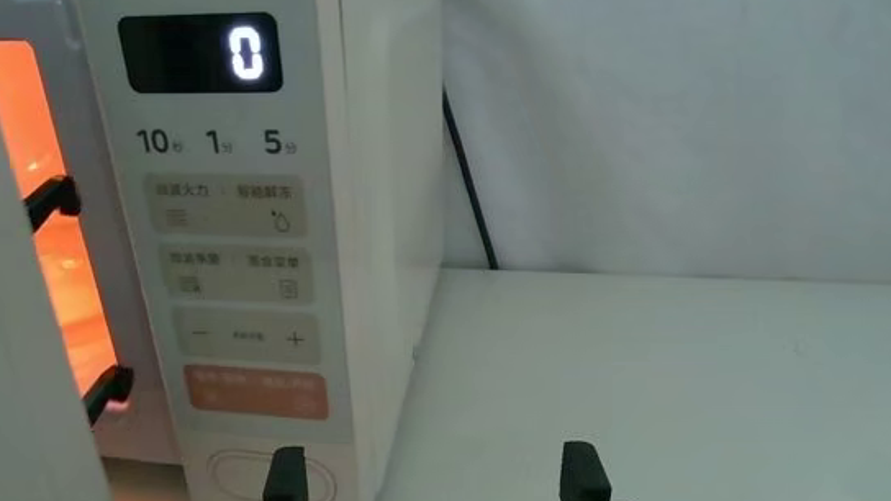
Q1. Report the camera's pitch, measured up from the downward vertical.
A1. 64 degrees.

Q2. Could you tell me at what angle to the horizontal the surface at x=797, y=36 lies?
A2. 90 degrees.

